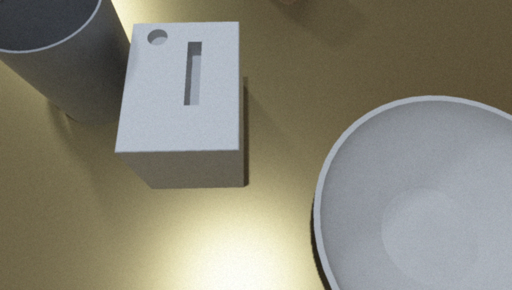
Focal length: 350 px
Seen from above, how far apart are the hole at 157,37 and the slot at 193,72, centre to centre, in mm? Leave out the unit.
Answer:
36
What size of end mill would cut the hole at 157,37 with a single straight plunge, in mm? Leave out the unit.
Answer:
13
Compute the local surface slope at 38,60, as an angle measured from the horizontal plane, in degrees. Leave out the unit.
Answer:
89
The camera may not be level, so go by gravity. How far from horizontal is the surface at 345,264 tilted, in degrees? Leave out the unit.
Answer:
40
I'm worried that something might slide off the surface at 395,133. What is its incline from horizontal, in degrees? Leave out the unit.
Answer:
41
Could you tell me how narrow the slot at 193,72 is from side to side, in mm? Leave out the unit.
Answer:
9
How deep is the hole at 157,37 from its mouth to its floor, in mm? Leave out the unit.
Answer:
8
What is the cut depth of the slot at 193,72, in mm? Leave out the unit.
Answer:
14
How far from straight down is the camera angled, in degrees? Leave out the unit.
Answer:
23
